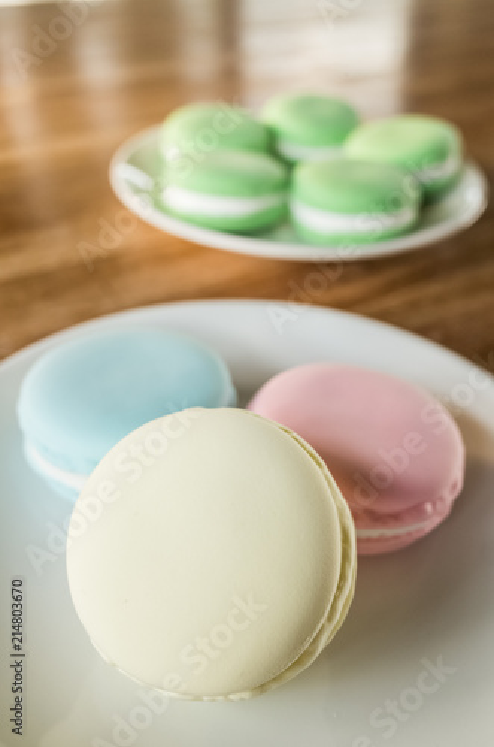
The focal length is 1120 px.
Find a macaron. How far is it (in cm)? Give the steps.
Pixel: (211, 555)
Edges: (187, 698), (235, 411)
Size in the image = sqrt((235 - 187)^2 + (698 - 411)^2) = 291 px
Physical size ≈ 5.2 cm
Depth = focal length * physical size / size in the image = 1120 * 5.2 / 291 = 20.0 cm
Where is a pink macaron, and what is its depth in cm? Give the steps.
Pixel: (373, 445)
Edges: (293, 368), (446, 516)
Size in the image = sqrt((446 - 293)^2 + (516 - 368)^2) = 213 px
Physical size ≈ 4.5 cm
Depth = focal length * physical size / size in the image = 1120 * 4.5 / 213 = 23.7 cm
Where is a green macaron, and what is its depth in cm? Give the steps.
Pixel: (352, 202)
Edges: (290, 202), (420, 200)
Size in the image = sqrt((420 - 290)^2 + (202 - 200)^2) = 130 px
Physical size ≈ 3.8 cm
Depth = focal length * physical size / size in the image = 1120 * 3.8 / 130 = 32.7 cm
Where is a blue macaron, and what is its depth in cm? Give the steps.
Pixel: (111, 396)
Edges: (24, 435), (212, 350)
Size in the image = sqrt((212 - 24)^2 + (435 - 350)^2) = 206 px
Physical size ≈ 4.5 cm
Depth = focal length * physical size / size in the image = 1120 * 4.5 / 206 = 24.5 cm
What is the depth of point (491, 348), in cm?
28.3
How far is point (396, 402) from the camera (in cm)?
24.2
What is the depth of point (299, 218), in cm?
33.7
